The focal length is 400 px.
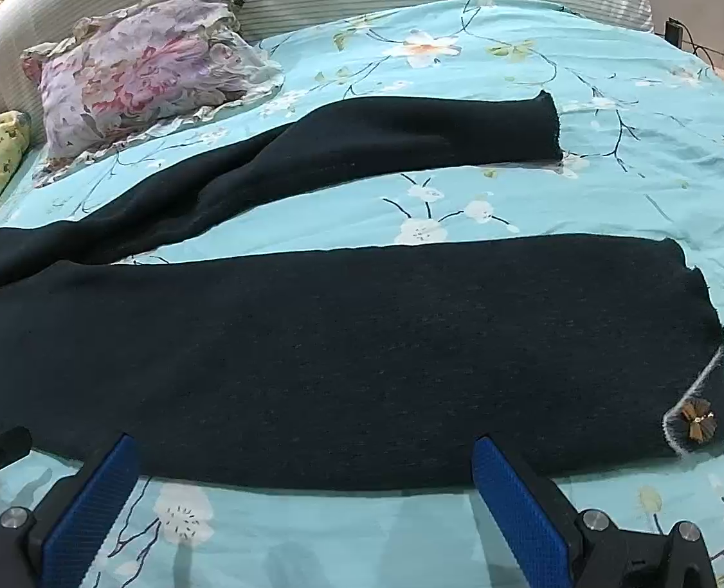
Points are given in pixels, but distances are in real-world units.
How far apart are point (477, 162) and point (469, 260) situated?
0.372 ft

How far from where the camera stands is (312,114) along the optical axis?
298mm

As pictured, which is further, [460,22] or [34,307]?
[460,22]

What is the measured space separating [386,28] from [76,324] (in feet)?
1.766

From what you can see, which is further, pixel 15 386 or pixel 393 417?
pixel 15 386

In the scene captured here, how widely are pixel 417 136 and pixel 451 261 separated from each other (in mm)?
127

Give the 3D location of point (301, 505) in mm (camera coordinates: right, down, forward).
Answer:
(-20, 75, 124)

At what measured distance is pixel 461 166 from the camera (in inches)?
9.97

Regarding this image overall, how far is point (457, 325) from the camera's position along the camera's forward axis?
15.4 centimetres

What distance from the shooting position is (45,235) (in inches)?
10.86

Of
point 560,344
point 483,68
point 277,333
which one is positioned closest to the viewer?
point 560,344

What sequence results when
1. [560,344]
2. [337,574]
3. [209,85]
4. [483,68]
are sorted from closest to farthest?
[337,574] < [560,344] < [483,68] < [209,85]

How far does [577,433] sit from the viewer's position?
11.5 centimetres

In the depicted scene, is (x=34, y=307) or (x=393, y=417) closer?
(x=393, y=417)

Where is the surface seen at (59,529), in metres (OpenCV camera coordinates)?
(-0.060, 0.048, 0.051)

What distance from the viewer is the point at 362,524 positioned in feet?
0.378

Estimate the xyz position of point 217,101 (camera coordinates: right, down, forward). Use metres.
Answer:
(-0.187, -0.267, 0.468)

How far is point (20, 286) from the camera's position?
270 millimetres

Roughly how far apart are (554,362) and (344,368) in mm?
81

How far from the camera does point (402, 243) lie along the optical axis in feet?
0.675

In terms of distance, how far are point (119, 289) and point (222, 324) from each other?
0.108 meters

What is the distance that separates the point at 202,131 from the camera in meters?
0.436

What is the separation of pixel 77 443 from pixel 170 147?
1.268ft
